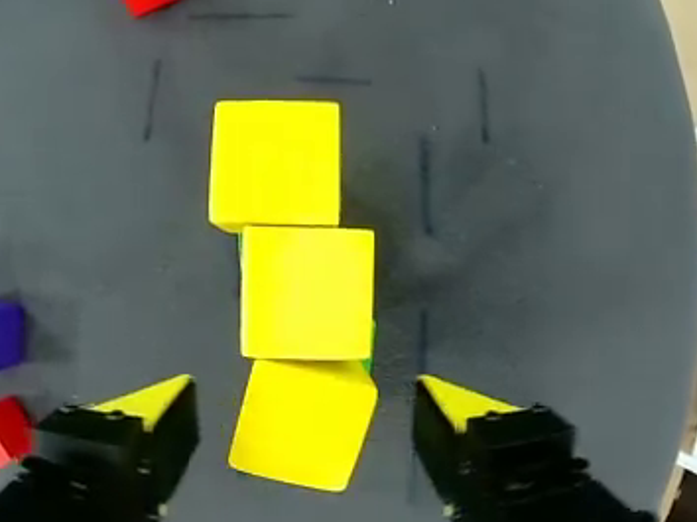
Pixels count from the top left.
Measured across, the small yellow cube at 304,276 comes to 3 cm.
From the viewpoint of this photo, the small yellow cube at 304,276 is 9 cm away.
